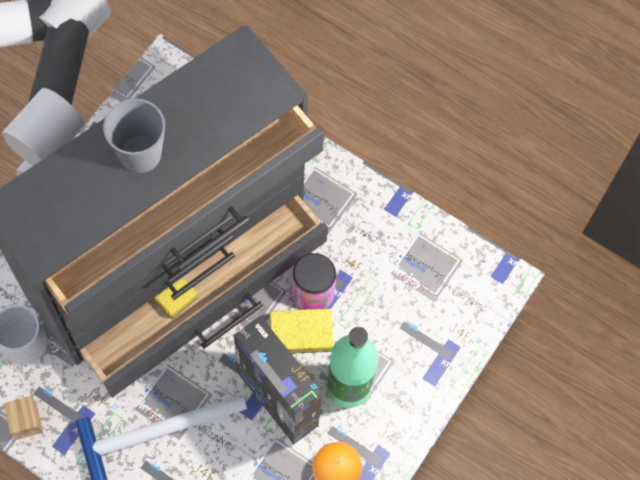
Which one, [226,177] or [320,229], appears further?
[320,229]

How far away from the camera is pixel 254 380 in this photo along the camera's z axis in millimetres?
2268

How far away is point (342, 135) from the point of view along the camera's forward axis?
358.3 cm

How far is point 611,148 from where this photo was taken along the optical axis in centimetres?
359.2

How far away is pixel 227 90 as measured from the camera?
6.856ft

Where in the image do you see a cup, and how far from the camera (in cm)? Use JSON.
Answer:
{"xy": [136, 134], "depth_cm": 204.9}

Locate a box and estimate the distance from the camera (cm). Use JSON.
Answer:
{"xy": [277, 380], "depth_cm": 214.3}

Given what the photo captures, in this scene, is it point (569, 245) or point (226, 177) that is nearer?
point (226, 177)

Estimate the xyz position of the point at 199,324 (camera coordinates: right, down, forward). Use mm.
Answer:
(-204, 143, 2342)

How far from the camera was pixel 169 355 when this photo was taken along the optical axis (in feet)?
7.777

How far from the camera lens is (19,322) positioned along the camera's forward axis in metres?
2.392

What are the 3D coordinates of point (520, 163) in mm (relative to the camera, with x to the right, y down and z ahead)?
(516, -197, 3570)

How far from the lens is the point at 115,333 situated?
7.826 feet

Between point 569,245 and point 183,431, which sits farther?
point 569,245

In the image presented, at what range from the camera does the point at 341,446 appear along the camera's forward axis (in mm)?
2272

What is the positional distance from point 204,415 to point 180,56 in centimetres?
69.4

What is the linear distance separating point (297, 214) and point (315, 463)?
459 millimetres

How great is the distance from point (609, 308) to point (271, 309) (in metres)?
1.295

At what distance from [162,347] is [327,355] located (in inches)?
11.40
